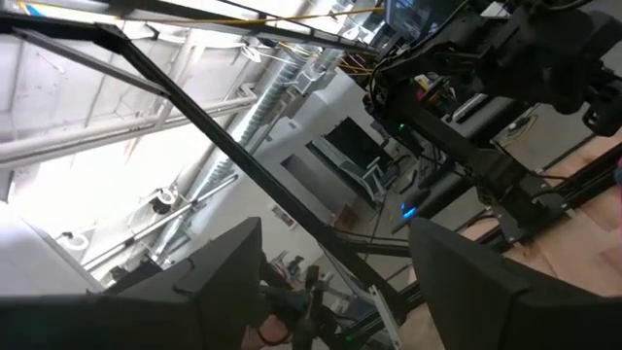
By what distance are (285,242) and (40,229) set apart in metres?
3.04

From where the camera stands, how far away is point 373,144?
5089mm

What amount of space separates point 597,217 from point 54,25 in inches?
44.04

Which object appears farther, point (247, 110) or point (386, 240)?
point (247, 110)

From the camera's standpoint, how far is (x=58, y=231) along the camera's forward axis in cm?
337.0

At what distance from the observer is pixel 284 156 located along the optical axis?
203.37 inches

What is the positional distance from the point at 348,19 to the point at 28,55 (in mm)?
3758

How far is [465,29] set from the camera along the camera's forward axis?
414 mm

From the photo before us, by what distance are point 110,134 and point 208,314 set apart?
3.42m

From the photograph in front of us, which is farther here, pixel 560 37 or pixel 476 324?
pixel 560 37

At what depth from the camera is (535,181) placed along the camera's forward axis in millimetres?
636

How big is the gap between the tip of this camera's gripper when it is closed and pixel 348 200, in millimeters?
4958

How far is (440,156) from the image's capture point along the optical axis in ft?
3.95

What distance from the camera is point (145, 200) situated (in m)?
4.38

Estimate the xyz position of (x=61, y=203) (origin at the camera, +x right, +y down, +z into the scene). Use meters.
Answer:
(-2.515, 0.269, 3.184)

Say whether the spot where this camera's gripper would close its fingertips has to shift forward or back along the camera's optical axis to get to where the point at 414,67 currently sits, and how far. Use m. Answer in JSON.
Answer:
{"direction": "forward", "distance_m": 0.388}

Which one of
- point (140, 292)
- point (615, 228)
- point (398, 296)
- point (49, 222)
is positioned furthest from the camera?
point (49, 222)

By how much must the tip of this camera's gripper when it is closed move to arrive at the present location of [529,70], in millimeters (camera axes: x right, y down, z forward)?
(248, -143, 255)

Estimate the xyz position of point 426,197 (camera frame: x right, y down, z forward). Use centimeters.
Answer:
(40.3, 7.0, 107.3)

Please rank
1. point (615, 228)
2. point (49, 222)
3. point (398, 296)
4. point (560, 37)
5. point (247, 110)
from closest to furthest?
point (560, 37) → point (615, 228) → point (398, 296) → point (49, 222) → point (247, 110)

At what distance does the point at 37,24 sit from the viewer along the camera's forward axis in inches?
25.36

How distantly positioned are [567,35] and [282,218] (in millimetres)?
4756

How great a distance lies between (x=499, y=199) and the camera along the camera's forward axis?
0.62 metres

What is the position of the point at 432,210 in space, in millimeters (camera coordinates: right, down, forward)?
(419, 111, 1053)

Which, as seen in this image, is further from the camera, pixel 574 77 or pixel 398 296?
pixel 398 296

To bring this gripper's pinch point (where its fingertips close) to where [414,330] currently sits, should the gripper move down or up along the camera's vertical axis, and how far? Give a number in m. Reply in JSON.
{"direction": "down", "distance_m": 0.323}

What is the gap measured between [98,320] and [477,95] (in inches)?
47.61
